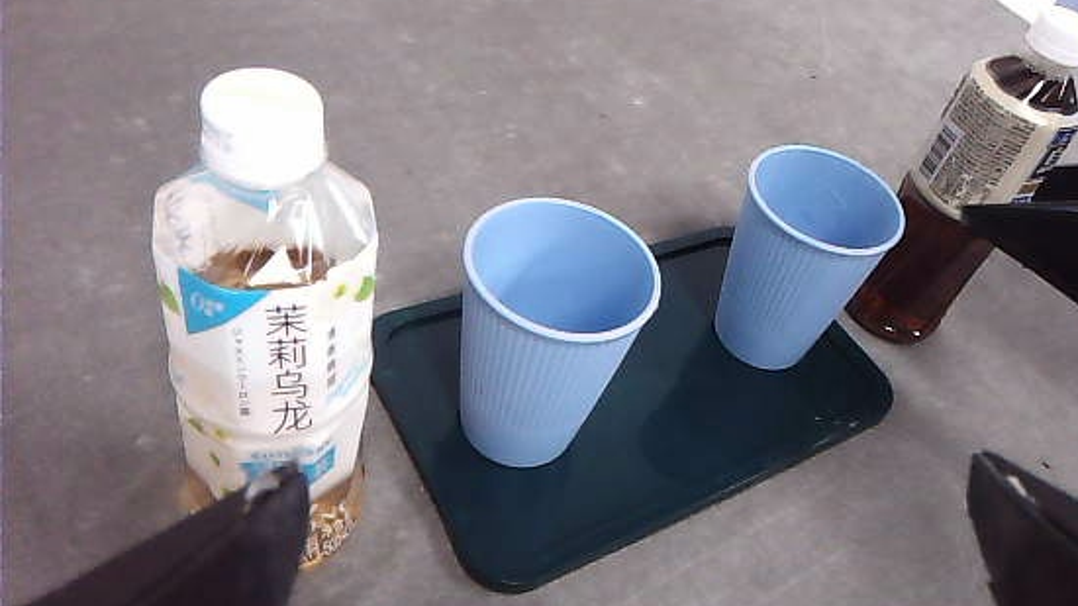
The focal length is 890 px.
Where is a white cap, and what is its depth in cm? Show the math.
Location: (263, 140)
Edge pixels: (262, 69), (262, 187)
Span in pixels = 187 - 69 = 118 px
Actual span: about 3.2 cm
Distance from the camera = focal length * actual span / span in pixels = 890 * 3.2 / 118 = 24.1 cm
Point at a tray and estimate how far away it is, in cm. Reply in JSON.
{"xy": [690, 426], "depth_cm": 46.9}
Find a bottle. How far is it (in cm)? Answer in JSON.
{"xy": [263, 234], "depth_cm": 24.9}
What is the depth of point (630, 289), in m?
0.397
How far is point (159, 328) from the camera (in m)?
0.431
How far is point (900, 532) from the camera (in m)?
0.460
